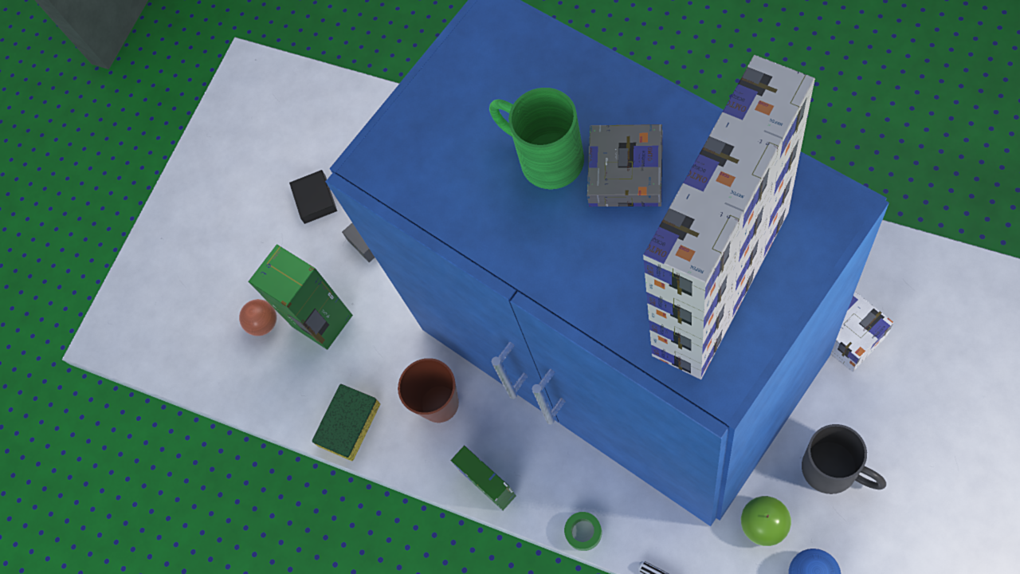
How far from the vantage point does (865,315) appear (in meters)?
1.565

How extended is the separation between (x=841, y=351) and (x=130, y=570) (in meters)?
1.510

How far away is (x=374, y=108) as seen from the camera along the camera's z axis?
1.875 m

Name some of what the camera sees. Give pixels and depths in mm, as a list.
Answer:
- box (312, 197): 1805 mm

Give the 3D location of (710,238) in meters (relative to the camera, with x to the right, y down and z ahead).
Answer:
(0.156, -0.038, 0.881)

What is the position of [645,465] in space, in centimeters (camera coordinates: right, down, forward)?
(17.6, 23.2, 147.2)

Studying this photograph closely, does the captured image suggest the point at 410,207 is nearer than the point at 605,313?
No

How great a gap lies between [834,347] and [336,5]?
163.8 centimetres

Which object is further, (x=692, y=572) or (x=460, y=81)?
(x=692, y=572)

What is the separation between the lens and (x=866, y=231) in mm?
1139

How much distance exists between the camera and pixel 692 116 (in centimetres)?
121.5

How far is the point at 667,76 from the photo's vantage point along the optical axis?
2.537m

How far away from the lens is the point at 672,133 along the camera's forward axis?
1.211 metres

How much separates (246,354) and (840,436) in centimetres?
88.6

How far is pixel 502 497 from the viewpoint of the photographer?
1552 mm

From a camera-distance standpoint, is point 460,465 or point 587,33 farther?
point 587,33

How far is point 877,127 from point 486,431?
1255 millimetres

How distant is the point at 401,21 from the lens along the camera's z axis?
2.695 m
